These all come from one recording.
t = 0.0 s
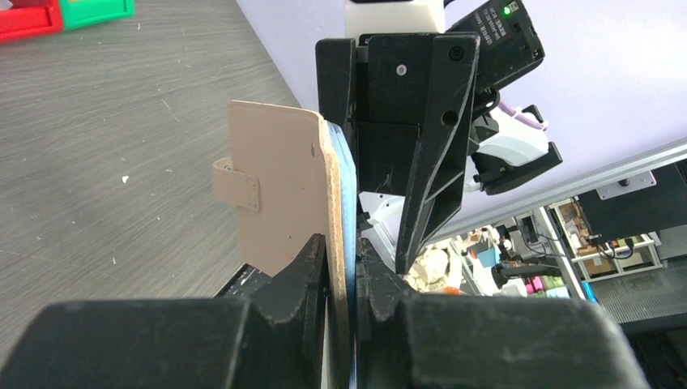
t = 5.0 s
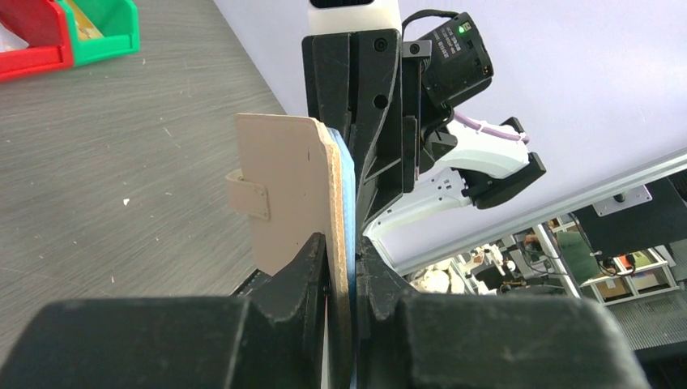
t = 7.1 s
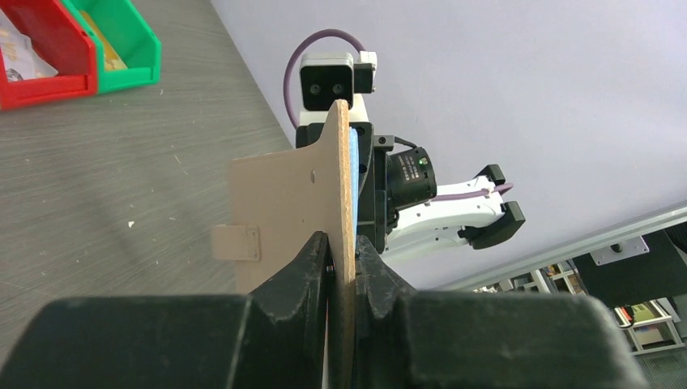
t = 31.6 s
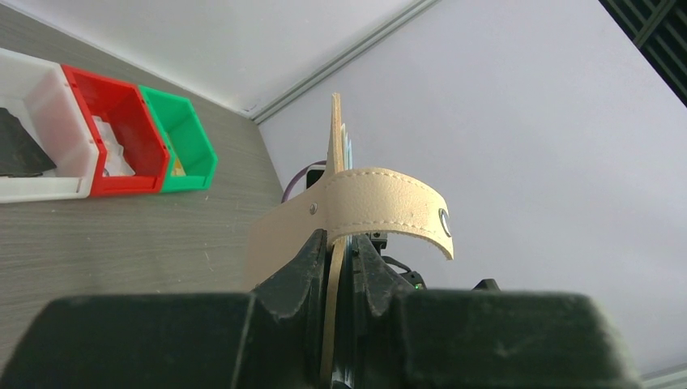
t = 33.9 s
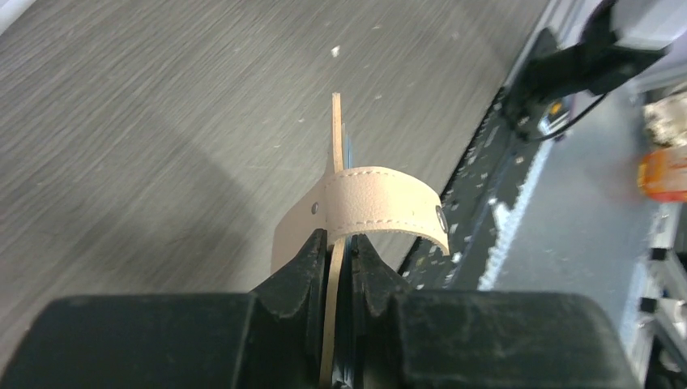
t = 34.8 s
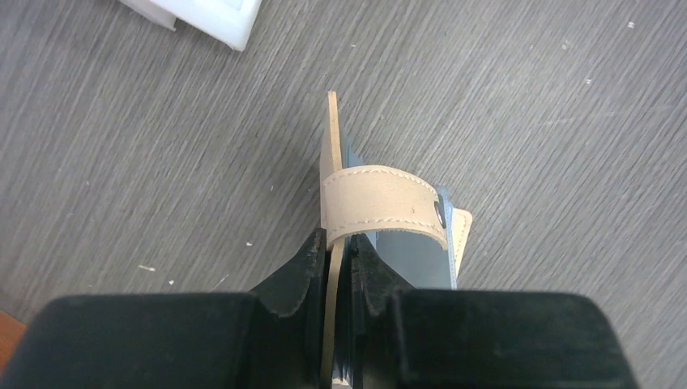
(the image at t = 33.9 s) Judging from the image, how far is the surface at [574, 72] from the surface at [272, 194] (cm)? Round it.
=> The vector from the surface at [574, 72] to the surface at [272, 194] has a length of 42 cm.
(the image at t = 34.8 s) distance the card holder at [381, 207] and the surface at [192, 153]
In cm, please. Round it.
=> The card holder at [381, 207] and the surface at [192, 153] sit about 14 cm from each other.
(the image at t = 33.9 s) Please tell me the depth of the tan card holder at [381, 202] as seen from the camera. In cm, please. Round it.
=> Measured from the camera, the tan card holder at [381, 202] is 11 cm away.
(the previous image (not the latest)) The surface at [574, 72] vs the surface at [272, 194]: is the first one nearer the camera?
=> no
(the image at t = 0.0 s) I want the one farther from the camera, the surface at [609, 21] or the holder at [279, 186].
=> In terms of distance to the camera, between the surface at [609, 21] and the holder at [279, 186] the larger belongs to the surface at [609, 21].
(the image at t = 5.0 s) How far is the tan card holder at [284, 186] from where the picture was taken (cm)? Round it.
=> From the lens, the tan card holder at [284, 186] is about 17 cm away.
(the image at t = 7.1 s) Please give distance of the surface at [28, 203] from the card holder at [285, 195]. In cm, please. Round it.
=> Measured point to point, the surface at [28, 203] and the card holder at [285, 195] are 39 cm apart.
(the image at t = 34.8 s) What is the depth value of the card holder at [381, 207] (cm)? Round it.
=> The card holder at [381, 207] sits 11 cm from the camera.
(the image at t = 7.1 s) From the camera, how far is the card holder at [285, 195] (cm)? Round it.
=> As far as I can tell, the card holder at [285, 195] is 16 cm from the camera.
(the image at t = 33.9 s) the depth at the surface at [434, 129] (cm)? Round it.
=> The depth at the surface at [434, 129] is 40 cm.
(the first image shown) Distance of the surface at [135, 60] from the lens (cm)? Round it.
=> The distance between the lens and the surface at [135, 60] is 52 cm.
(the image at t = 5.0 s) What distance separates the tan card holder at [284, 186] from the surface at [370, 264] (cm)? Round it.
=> The distance separating the tan card holder at [284, 186] and the surface at [370, 264] is roughly 8 cm.
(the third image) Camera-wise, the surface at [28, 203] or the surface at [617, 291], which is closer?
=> In the depth comparison of the surface at [28, 203] and the surface at [617, 291], the closer one is the surface at [28, 203].
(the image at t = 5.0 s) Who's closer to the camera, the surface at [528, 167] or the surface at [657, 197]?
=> Looking at the surface at [528, 167] and the surface at [657, 197], the camera sits closer to the surface at [528, 167].
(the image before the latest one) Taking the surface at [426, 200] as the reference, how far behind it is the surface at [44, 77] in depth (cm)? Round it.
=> The difference in camera distance, the surface at [44, 77] minus the surface at [426, 200], is 11 cm.
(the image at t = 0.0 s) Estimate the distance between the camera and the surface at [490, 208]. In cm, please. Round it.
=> The surface at [490, 208] is at a depth of 87 cm.
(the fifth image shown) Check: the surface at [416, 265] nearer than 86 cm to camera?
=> yes
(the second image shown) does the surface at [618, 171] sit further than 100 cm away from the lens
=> no
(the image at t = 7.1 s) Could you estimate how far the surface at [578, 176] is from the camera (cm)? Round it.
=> From where the picture was taken, the surface at [578, 176] is about 76 cm away.
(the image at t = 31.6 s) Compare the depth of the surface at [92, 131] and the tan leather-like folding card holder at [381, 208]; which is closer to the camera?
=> Of the tan leather-like folding card holder at [381, 208] and the surface at [92, 131], the one nearer the lens is the tan leather-like folding card holder at [381, 208].
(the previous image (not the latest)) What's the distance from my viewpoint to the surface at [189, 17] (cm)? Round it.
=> The surface at [189, 17] lies at roughly 27 cm from the camera.
